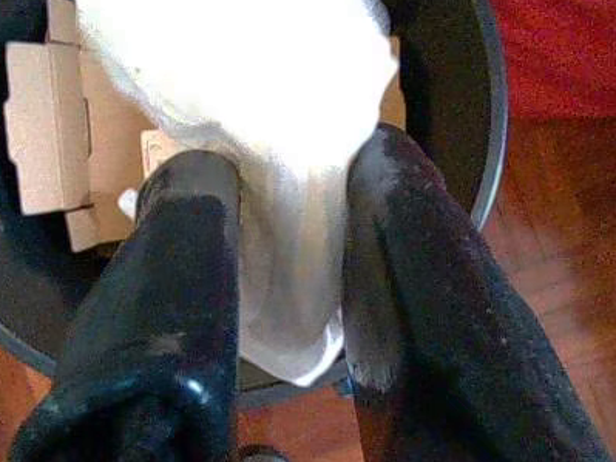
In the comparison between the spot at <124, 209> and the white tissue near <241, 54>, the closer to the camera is the white tissue near <241, 54>.
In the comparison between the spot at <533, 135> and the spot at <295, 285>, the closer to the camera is the spot at <295, 285>.
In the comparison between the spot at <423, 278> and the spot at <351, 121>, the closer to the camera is the spot at <423, 278>.
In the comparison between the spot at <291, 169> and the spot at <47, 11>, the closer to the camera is the spot at <291, 169>.
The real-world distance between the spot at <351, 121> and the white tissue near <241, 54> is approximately 17 mm.
